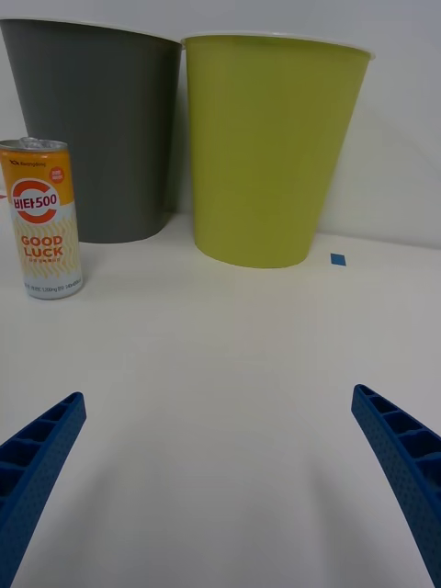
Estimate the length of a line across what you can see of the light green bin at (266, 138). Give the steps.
True size ≈ 23.0 cm
Opposite edges: (278, 36), (278, 266)
Size in the image = 266 - 36 = 230 px
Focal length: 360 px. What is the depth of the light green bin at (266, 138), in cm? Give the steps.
Distance from the camera = focal length × true size / size in the image = 360 × 23.0 / 230 = 36.0 cm
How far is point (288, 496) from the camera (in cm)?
18.9
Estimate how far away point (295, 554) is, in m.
0.17
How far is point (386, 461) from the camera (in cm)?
11.5
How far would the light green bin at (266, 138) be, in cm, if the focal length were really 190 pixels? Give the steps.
Distance from the camera = focal length × true size / size in the image = 190 × 23.0 / 230 = 19.0 cm
